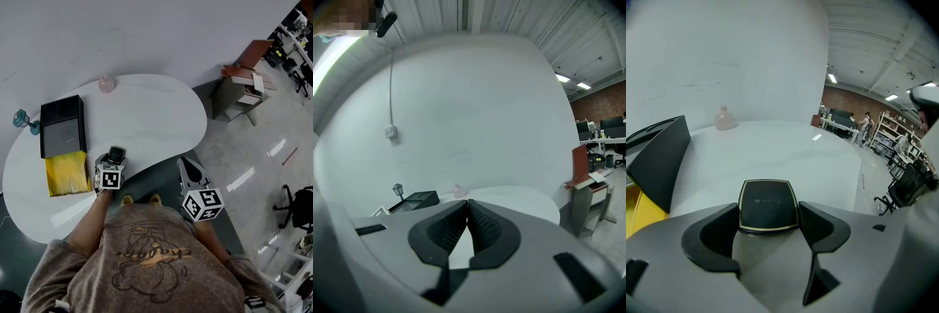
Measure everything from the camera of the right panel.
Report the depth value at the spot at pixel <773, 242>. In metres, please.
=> Close to 0.079 metres.
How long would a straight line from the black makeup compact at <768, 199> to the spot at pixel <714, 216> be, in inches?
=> The distance is about 2.5 inches.
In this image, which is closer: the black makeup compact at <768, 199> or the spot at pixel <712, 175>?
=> The closer one is the black makeup compact at <768, 199>.
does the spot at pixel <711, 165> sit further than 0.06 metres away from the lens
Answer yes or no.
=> Yes.
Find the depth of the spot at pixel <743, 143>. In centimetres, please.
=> About 23.2 centimetres.
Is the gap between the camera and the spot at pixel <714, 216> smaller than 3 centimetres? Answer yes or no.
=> No.
